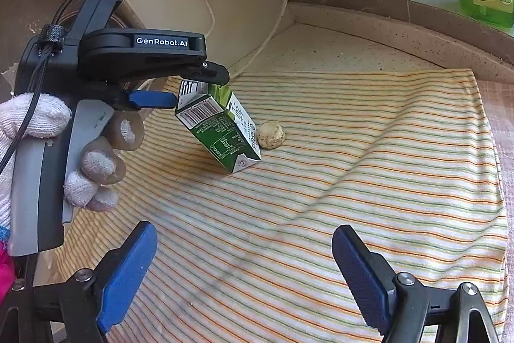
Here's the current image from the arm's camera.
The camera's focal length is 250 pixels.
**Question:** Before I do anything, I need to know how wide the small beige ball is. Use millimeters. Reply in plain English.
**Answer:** The real-world width of the small beige ball is close to 31 millimeters.

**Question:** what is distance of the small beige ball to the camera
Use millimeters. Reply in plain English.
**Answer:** The small beige ball appears at a camera distance of 278 millimeters.

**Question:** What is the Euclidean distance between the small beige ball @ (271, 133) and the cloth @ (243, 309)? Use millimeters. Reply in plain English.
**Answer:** The straight-line distance between the small beige ball @ (271, 133) and the cloth @ (243, 309) is 182 millimeters.

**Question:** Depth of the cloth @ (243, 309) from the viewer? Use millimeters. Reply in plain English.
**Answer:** From the viewpoint of this photo, the cloth @ (243, 309) is 176 millimeters away.

